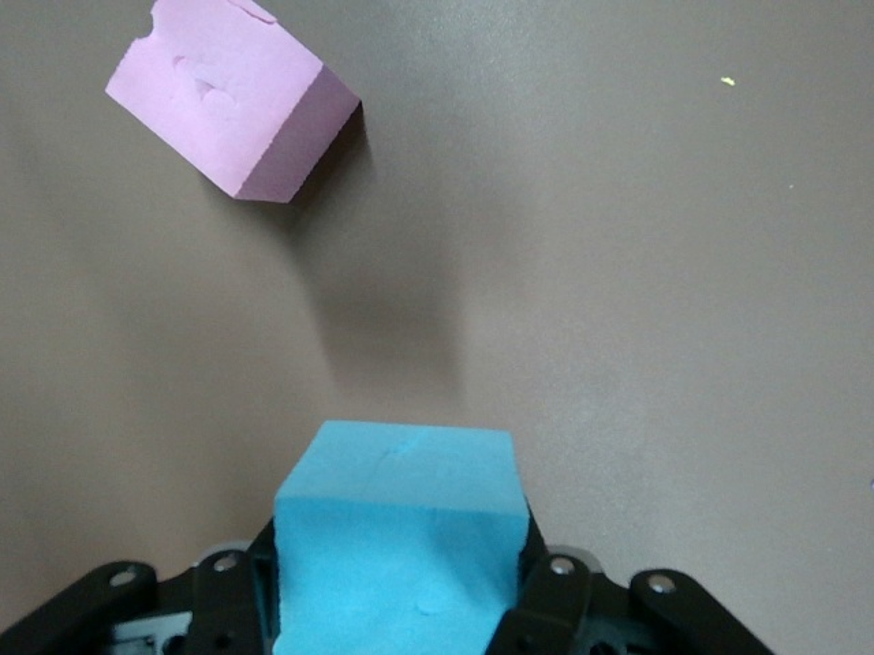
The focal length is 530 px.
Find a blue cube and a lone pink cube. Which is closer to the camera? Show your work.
Blue cube: pixel (399, 526), depth: about 12.0 cm
Lone pink cube: pixel (226, 103), depth: about 19.2 cm
Compare the depths: 12.0 < 19.2
Closer: blue cube
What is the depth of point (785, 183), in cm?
23.3
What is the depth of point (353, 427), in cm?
16.6
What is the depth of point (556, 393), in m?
0.262
